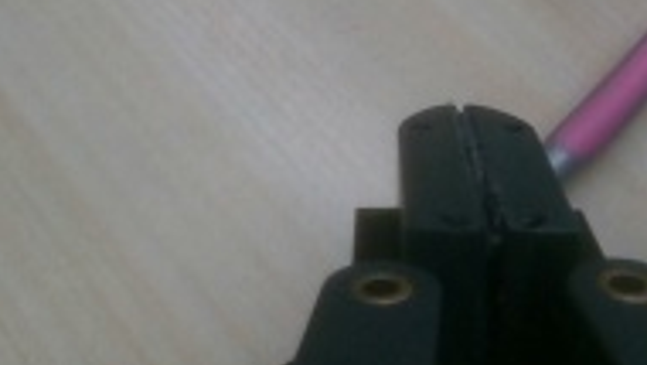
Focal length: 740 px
The distance from the camera to the point at (311,247) is 142 mm.
Straight-line distance, the point at (434,223) to the pink handle located at (635,73): 88 mm.
Checking the point at (434,363) against the pink handle located at (635,73), the farther from the camera turns out to be the pink handle located at (635,73).
